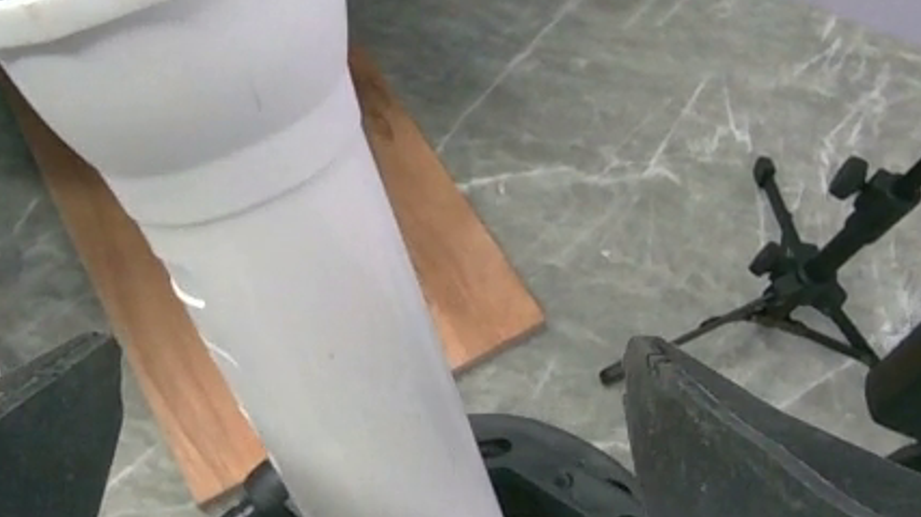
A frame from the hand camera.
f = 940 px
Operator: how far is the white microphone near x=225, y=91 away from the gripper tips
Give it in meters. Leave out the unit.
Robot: 0.056
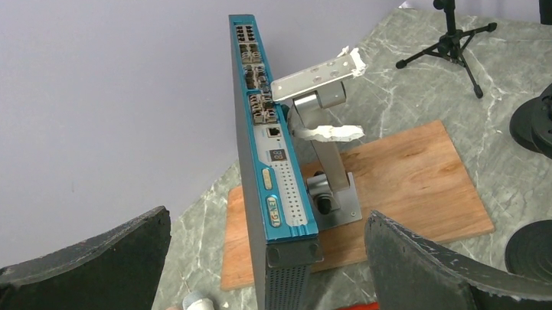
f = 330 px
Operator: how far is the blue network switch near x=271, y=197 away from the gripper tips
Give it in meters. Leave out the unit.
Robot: 0.138
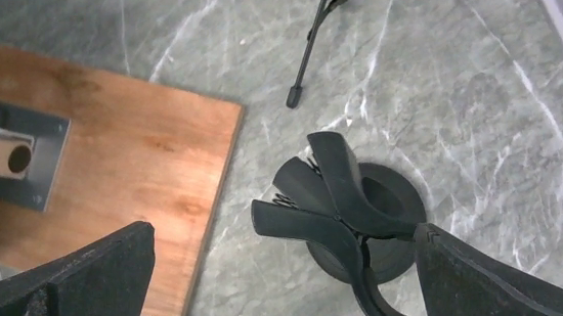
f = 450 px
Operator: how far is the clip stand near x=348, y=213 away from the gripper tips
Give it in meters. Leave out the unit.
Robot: 0.035
